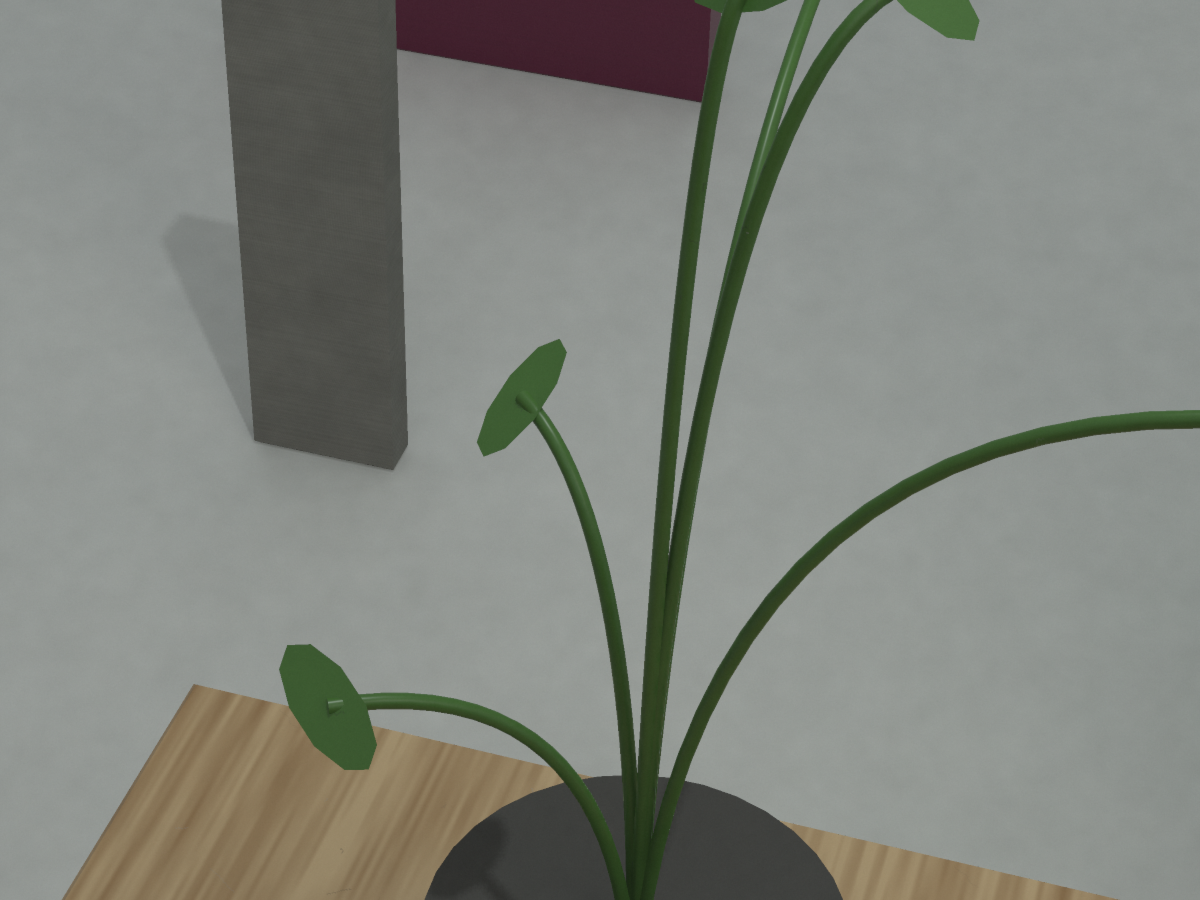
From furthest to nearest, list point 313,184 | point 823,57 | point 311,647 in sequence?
1. point 313,184
2. point 311,647
3. point 823,57

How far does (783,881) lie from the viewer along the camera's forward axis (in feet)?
2.387

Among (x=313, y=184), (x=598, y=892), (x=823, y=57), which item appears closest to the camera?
(x=823, y=57)

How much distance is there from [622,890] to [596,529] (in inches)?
4.22

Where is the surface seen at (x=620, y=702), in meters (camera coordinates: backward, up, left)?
(-0.669, -0.064, -0.005)

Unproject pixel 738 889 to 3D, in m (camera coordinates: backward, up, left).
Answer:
(-0.725, -0.120, -0.038)

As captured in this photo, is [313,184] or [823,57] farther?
[313,184]

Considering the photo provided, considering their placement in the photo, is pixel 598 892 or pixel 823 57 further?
pixel 598 892

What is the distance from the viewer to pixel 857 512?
601mm

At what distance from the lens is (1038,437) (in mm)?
572

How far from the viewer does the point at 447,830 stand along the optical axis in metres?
0.882

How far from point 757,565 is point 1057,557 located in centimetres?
25.1

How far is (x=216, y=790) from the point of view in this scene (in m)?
0.894

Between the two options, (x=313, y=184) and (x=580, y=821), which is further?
(x=313, y=184)

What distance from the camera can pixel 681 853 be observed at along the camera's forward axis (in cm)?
73.5

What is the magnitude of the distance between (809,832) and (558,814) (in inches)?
6.44

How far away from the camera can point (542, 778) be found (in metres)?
0.902

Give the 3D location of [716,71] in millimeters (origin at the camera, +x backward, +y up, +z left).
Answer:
(-555, 79, -24)

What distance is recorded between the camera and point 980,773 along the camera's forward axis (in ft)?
6.575

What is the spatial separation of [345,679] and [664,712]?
0.090 metres

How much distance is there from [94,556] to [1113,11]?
1365mm

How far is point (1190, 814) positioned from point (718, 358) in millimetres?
1467

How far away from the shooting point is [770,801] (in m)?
1.976
